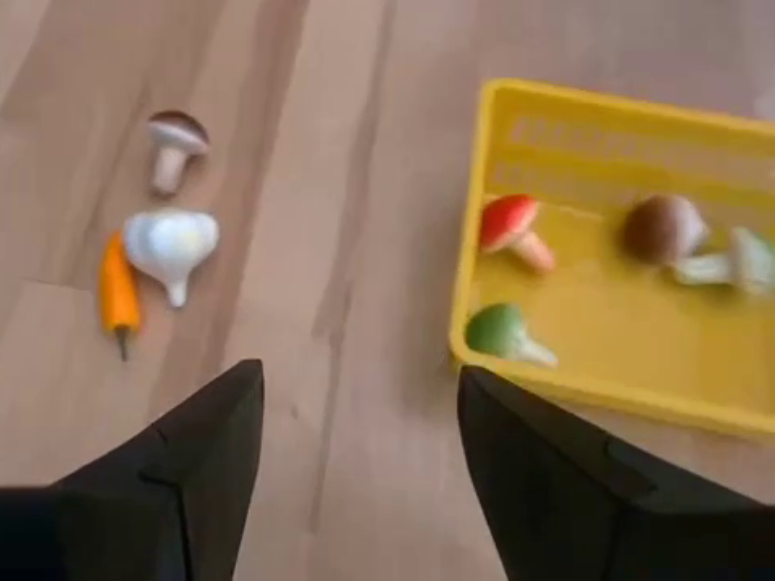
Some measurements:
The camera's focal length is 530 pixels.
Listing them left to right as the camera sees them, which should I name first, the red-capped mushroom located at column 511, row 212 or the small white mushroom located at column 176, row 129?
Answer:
the small white mushroom
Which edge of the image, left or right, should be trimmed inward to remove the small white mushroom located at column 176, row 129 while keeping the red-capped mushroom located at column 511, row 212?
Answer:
left
